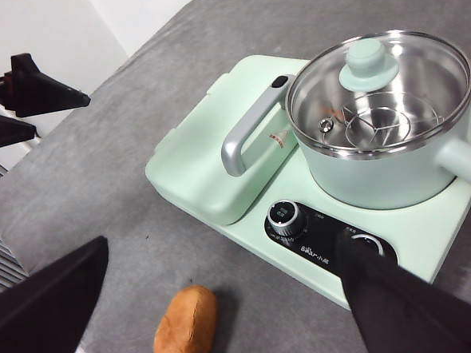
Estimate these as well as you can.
1. Is the lid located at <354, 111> lost if only the right half of the frame is kept?
a: yes b: no
b
2. Which edge of the photo, left or right, is the pot located at <377, 107> nearer to?
a: right b: left
a
